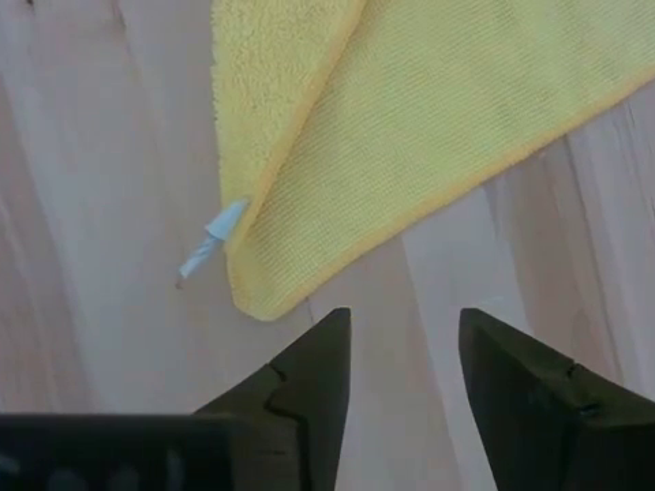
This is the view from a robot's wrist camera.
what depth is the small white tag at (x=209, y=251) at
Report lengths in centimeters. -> 18.6 cm
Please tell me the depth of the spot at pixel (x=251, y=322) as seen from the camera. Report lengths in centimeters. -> 18.6 cm
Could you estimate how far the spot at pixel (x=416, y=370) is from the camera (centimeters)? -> 18.3 cm
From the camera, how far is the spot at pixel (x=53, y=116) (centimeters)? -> 18.7 cm
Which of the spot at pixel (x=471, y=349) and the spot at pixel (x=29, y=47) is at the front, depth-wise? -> the spot at pixel (x=471, y=349)
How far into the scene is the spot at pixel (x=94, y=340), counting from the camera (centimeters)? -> 18.9 cm
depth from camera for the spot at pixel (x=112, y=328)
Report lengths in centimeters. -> 18.8 cm
